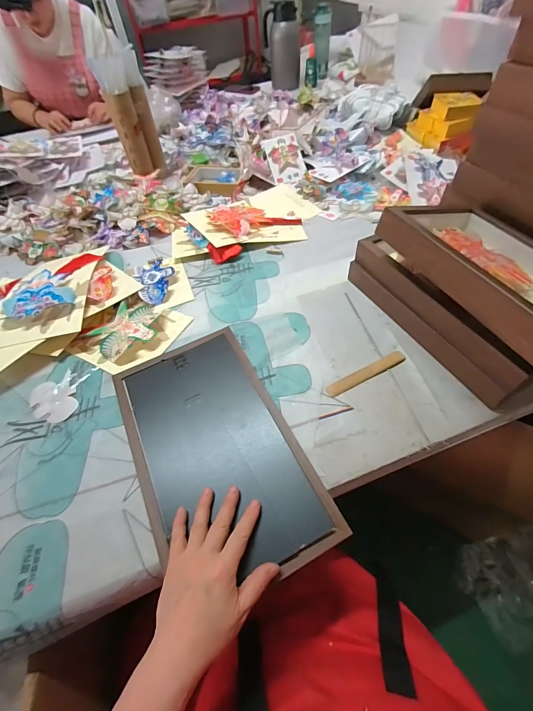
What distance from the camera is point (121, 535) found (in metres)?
0.403

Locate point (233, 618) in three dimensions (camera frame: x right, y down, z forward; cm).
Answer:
(-3.1, 24.1, 29.0)

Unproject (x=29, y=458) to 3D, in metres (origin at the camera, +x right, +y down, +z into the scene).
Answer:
(-0.355, 0.155, 0.473)

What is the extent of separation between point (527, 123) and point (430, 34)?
1.135 m

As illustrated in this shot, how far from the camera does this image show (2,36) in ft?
4.240

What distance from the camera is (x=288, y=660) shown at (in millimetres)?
374

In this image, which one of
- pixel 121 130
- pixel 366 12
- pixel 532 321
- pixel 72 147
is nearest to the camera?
pixel 532 321

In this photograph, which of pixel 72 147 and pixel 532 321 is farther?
pixel 72 147

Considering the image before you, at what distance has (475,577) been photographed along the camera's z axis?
0.841m

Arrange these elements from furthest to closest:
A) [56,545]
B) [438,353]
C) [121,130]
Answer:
[121,130] → [438,353] → [56,545]

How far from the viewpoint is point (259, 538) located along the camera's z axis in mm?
349

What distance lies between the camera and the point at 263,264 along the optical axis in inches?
28.22

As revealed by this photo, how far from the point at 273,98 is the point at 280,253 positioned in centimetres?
93.0

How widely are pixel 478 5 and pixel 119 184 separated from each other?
1244mm

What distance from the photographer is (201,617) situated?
281mm

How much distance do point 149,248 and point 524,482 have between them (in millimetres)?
921

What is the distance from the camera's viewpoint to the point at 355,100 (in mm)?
1026

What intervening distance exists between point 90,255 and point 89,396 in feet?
1.220

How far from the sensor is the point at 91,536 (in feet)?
1.325

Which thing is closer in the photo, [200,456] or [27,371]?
[200,456]

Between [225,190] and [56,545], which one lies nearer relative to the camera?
[56,545]

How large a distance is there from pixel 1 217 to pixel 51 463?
810 mm

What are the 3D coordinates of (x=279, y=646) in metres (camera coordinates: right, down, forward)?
(0.016, 0.360, 0.391)
